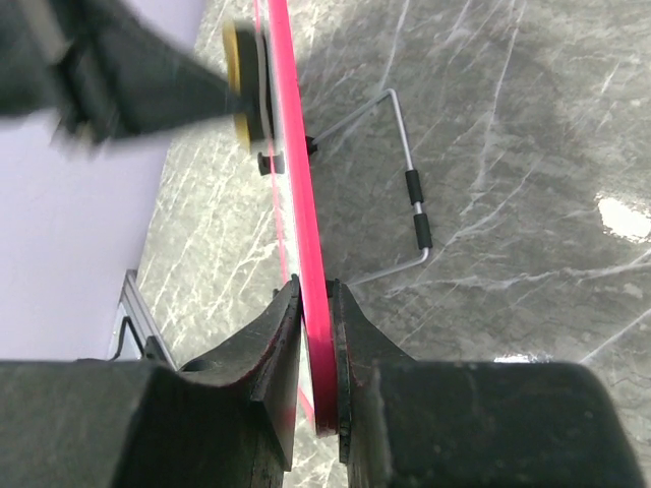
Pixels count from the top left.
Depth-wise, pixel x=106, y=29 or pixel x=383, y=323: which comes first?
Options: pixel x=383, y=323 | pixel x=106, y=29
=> pixel x=106, y=29
